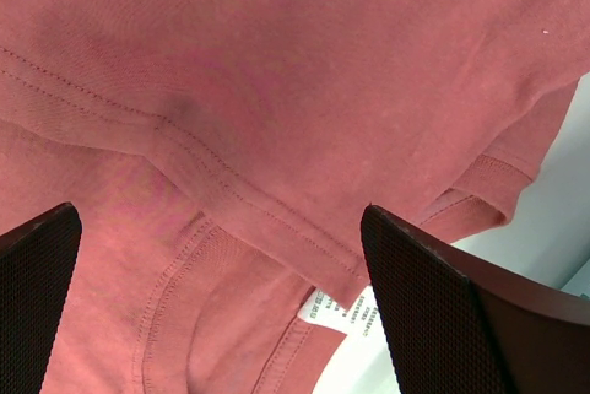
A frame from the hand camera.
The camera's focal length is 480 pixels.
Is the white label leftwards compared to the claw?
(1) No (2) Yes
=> (1) No
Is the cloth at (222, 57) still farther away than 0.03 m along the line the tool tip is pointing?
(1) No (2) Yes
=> (2) Yes
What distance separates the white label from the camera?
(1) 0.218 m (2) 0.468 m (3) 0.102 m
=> (1) 0.218 m
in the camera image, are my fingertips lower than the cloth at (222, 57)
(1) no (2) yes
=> (2) yes
